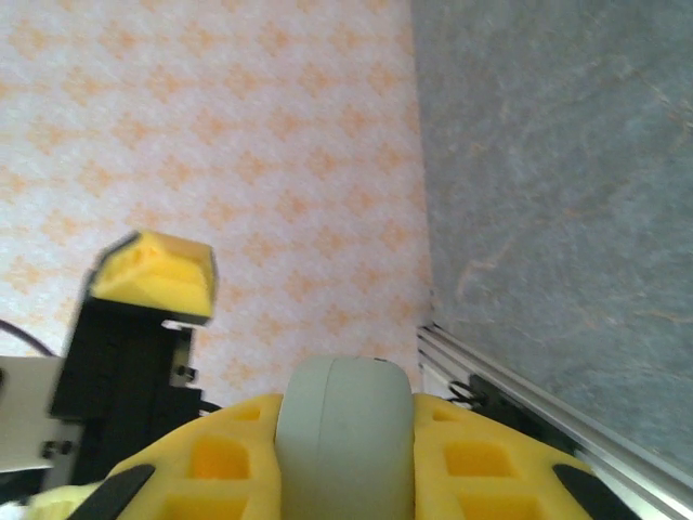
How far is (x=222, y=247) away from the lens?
72.8 centimetres

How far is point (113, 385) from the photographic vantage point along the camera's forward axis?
20.3 centimetres

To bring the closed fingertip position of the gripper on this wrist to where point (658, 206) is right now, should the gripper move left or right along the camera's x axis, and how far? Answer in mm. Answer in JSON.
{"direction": "right", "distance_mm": 219}

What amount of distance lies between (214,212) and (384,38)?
1.426ft

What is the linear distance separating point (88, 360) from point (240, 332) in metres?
0.554

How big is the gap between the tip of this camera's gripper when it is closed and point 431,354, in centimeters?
69.7

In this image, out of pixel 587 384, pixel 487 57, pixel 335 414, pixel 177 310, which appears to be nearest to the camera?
pixel 335 414

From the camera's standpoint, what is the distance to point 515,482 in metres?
0.060

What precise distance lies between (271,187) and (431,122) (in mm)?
290

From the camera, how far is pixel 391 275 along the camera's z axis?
31.44 inches

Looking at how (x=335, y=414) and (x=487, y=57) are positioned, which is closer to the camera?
(x=335, y=414)

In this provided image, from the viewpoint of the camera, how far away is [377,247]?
2.585 feet

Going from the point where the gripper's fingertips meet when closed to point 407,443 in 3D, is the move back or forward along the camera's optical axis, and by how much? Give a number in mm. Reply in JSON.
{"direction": "back", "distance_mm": 19}

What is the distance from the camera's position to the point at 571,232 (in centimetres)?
38.6

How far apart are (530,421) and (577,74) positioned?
0.365 m

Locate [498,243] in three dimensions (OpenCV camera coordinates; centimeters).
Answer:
(17.7, -1.6, 50.6)

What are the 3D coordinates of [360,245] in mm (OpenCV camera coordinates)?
(17, -20, 781)

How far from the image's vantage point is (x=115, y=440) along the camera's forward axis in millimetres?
193

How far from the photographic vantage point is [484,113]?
0.502m

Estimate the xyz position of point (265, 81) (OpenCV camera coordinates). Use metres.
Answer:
(-0.146, -0.299, 0.722)

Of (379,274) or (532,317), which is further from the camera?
(379,274)

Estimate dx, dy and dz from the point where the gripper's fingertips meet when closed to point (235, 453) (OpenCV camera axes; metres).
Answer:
(-0.019, -0.003, -0.024)

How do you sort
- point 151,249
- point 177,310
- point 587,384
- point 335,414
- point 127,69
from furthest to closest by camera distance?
point 127,69 > point 587,384 > point 177,310 > point 151,249 > point 335,414

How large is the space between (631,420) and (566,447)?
0.099 m

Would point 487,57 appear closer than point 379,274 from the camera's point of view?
Yes

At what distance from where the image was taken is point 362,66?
0.755m

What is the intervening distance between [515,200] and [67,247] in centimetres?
67.2
